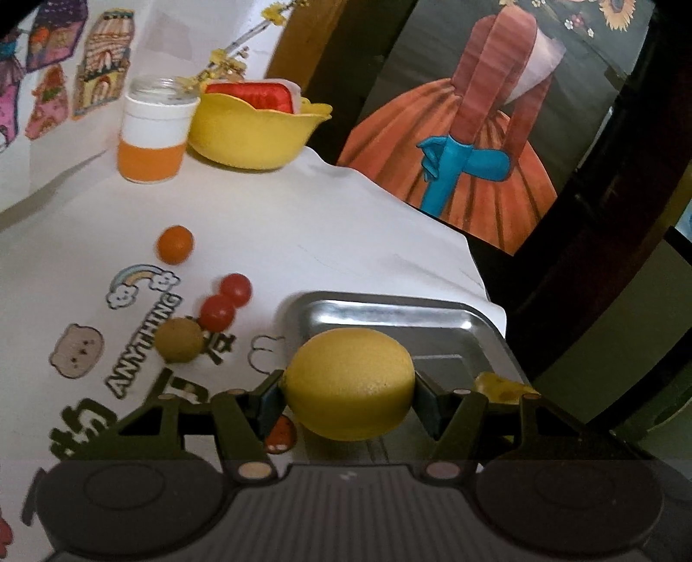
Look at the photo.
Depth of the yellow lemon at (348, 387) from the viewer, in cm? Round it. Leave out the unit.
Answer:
12
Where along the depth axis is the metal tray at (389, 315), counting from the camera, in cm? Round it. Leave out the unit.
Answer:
27
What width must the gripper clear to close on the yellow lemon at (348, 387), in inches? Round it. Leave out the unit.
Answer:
2
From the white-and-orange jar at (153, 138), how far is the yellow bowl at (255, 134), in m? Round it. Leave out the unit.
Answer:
0.12
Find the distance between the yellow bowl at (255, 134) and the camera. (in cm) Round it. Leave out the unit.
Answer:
32
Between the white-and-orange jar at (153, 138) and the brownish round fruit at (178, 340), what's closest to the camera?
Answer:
brownish round fruit
